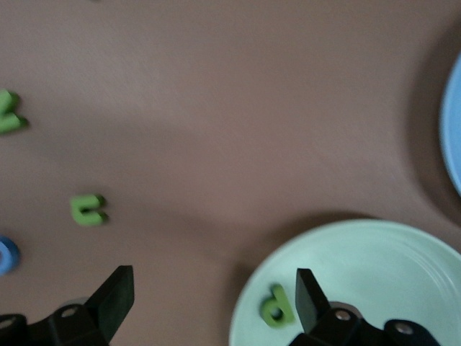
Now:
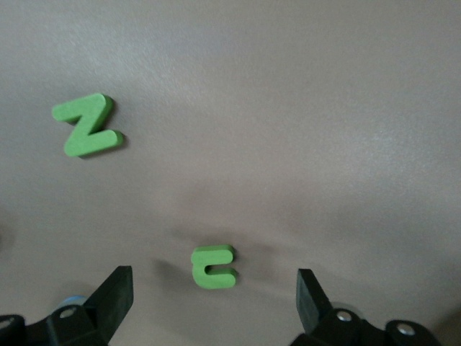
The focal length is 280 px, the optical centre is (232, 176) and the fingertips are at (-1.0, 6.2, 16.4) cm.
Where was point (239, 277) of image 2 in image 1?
[107, 218]
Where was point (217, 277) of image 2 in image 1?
[90, 217]
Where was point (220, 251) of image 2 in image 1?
[89, 198]
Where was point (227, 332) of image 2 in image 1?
[100, 259]
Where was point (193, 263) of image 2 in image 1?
[71, 207]
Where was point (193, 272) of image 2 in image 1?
[72, 214]
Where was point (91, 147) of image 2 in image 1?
[0, 129]
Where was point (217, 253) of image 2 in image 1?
[88, 199]
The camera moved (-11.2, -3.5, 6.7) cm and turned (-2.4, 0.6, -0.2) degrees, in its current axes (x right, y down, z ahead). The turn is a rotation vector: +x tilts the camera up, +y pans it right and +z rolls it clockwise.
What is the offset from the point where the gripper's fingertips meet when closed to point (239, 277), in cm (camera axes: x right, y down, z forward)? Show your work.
Match in image 1: (107, 218)
Lens distortion: small
Without the rotation = (107, 218) rotated by (2.4, -0.6, 0.2) degrees = (104, 206)
Parallax in x = 104 − 239 = -135 px
Pixels from centre = 104 − 232 = -128 px
Depth = (focal length × move right − pixels from centre × move ahead) / parallax = (280 × (-11.2) − (-128) × 6.7) / (-135) = (-3136 − (-857.6)) / (-135) = -2278.4 / (-135) = 16.9 cm
Right of the camera = (x − centre x) × depth / focal length = (239 − 232) × 16.9 / 280 = 0.4 cm
Down from the camera = (y − centre y) × depth / focal length = (277 − 176) × 16.9 / 280 = 6.1 cm
From the fingertips = (right, down, depth) − fingertips = (0.4, 6.1, 16.9) − (-1.0, 6.2, 16.4) = (1.4, -0.1, 0.5) cm
Between the fingers? yes
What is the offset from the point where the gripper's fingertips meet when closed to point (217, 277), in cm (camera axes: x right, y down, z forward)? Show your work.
Match in image 1: (90, 217)
Lens distortion: small
Without the rotation = (90, 217) rotated by (2.4, -0.6, 0.2) degrees = (87, 205)
Parallax in x = 87 − 217 = -130 px
Pixels from centre = 87 − 232 = -145 px
Depth = (focal length × move right − pixels from centre × move ahead) / parallax = (280 × (-11.2) − (-145) × 6.7) / (-130) = (-3136 − (-971.5)) / (-130) = -2164.5 / (-130) = 16.6 cm
Right of the camera = (x − centre x) × depth / focal length = (217 − 232) × 16.6 / 280 = -0.9 cm
Down from the camera = (y − centre y) × depth / focal length = (277 − 176) × 16.6 / 280 = 6.0 cm
From the fingertips = (right, down, depth) − fingertips = (-0.9, 6.0, 16.6) − (-1.0, 6.2, 16.4) = (0.1, -0.2, 0.2) cm
Between the fingers? yes
